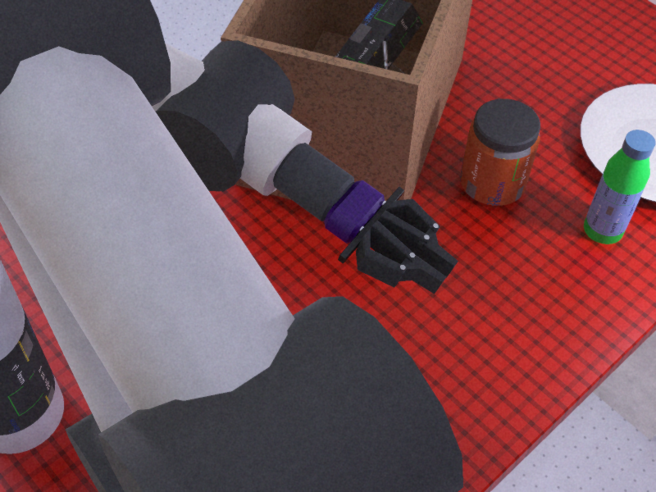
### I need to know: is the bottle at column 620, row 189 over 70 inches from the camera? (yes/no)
No

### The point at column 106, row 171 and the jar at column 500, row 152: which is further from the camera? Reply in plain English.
The jar at column 500, row 152 lies farther out.

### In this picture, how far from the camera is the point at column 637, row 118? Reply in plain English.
Approximately 44.9 inches.

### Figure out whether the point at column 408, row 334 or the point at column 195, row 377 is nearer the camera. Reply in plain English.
Closer: the point at column 195, row 377

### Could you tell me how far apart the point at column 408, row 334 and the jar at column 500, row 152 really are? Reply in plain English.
My estimate is 8.7 inches.

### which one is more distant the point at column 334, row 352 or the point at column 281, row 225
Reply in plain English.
The point at column 281, row 225 is more distant.

